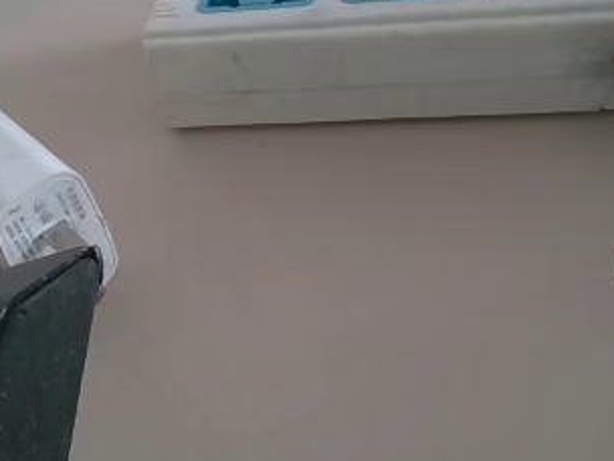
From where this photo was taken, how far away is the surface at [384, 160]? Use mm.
229mm

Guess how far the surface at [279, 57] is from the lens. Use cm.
22.0cm

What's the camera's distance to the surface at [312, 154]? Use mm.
234mm

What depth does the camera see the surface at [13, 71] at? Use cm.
28.0cm

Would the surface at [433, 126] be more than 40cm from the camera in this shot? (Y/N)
N

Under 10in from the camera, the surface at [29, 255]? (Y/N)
Y

